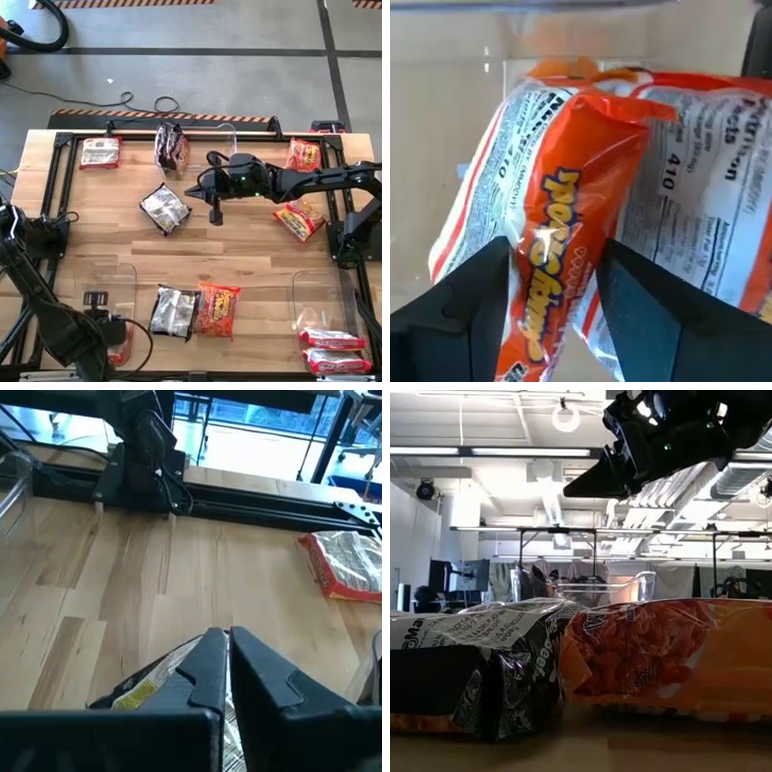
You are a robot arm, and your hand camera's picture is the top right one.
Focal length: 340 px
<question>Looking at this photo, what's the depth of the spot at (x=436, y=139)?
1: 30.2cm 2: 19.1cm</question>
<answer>2</answer>
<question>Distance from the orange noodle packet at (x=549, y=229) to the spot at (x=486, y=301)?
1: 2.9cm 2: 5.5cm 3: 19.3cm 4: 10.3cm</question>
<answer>1</answer>
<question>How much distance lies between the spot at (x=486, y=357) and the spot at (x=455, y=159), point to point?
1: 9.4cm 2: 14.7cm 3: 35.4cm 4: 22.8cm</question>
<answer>2</answer>
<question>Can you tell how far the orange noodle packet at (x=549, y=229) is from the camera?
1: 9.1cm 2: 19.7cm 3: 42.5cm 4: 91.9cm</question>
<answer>1</answer>
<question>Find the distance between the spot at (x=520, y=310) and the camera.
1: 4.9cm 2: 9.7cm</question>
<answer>2</answer>
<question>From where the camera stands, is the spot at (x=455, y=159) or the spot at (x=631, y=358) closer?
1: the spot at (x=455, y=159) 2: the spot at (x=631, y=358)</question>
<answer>2</answer>
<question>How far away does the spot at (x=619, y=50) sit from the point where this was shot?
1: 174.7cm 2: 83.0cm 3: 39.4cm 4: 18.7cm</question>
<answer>4</answer>
